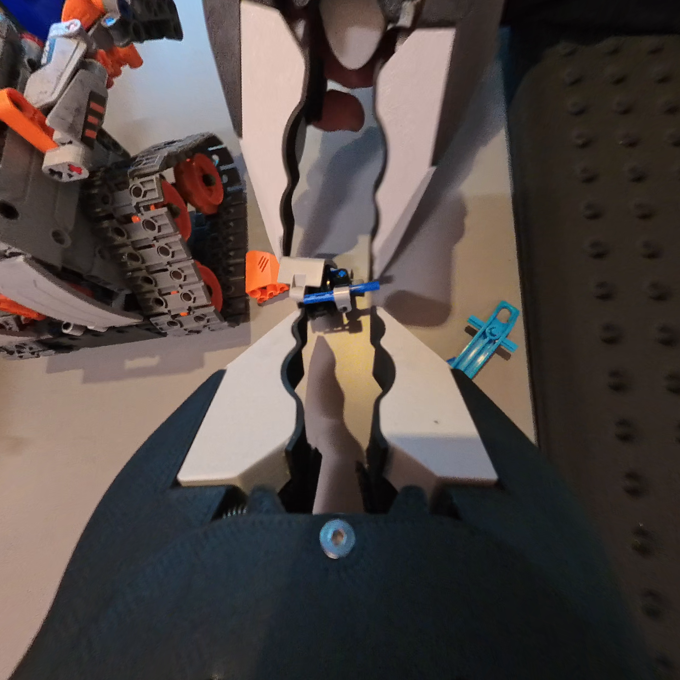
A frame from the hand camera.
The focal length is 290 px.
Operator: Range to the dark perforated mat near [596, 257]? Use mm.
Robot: Approx. 144 mm
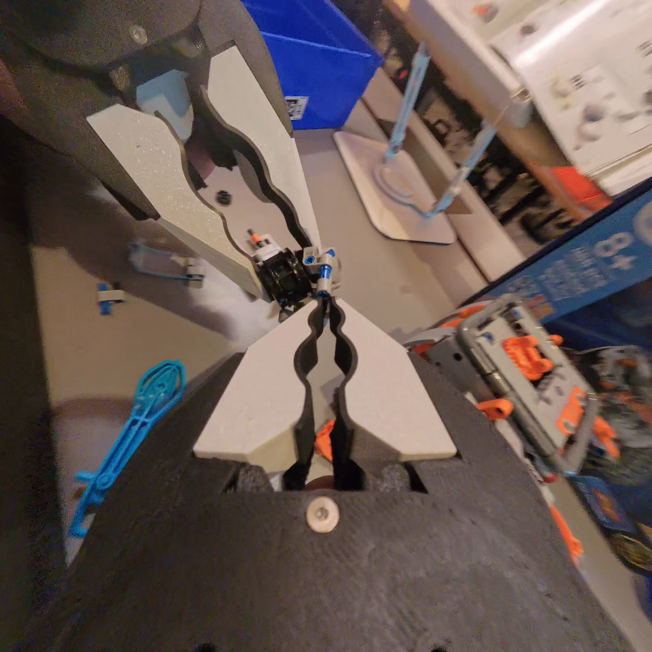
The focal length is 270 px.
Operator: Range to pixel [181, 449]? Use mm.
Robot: Approx. 64 mm
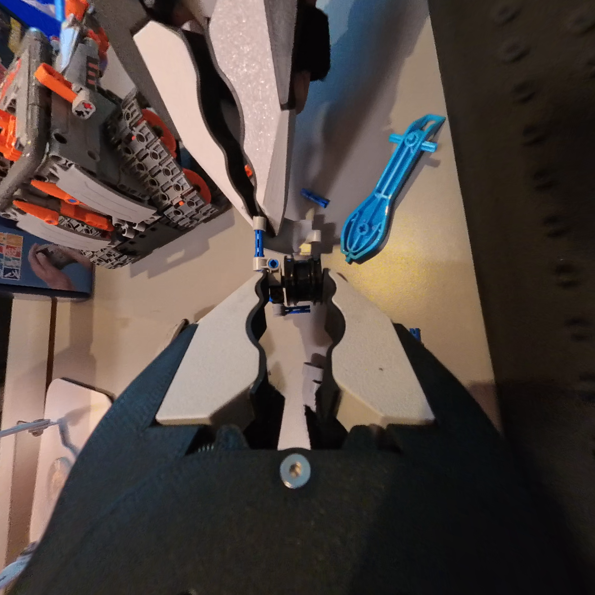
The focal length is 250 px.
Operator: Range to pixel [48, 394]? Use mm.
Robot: Approx. 340 mm
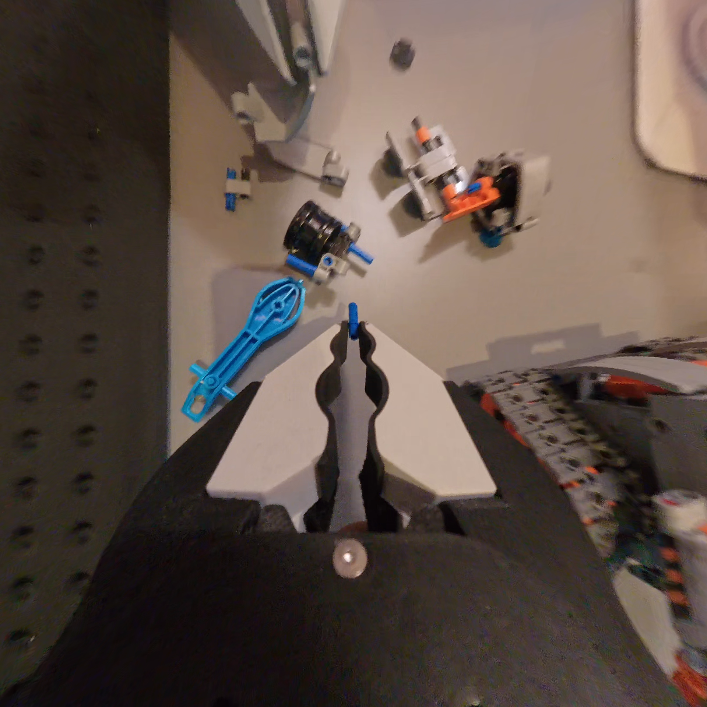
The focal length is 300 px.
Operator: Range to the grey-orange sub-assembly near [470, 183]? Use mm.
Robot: Approx. 195 mm
